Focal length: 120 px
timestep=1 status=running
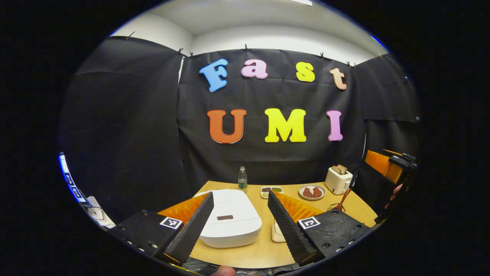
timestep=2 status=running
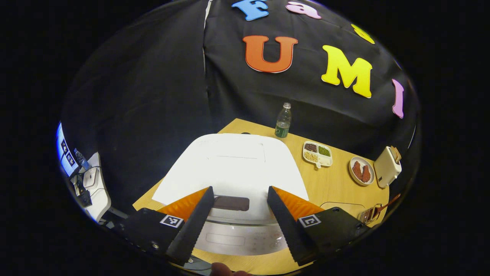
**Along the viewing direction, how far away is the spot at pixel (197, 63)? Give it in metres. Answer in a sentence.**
Its depth is about 0.563 m.

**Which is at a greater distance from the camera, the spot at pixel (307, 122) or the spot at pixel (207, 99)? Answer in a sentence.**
The spot at pixel (207, 99) is more distant.

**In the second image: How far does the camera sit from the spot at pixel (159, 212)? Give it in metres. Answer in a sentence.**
Its depth is about 0.071 m.

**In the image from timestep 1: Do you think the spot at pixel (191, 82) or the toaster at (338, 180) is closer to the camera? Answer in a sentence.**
I'd say the toaster at (338, 180).

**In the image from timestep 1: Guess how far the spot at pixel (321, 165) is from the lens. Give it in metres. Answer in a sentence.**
It's about 0.842 m away.

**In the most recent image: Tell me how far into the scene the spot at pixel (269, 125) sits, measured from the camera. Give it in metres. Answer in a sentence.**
The camera is 0.722 m from the spot at pixel (269, 125).

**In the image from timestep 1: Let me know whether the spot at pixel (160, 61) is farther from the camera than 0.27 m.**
yes

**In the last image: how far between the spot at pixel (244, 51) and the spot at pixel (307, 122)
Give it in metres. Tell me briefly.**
Straight line: 0.582 m.

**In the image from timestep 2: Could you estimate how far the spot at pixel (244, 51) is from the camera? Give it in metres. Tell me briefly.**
0.514 m.

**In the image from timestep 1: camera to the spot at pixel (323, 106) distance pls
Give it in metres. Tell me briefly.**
Maybe 0.787 m.

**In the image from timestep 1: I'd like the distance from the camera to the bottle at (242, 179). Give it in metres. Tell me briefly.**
Somewhere near 0.677 m.

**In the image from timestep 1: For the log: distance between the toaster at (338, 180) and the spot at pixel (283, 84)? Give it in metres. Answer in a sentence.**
The distance is about 0.857 m.

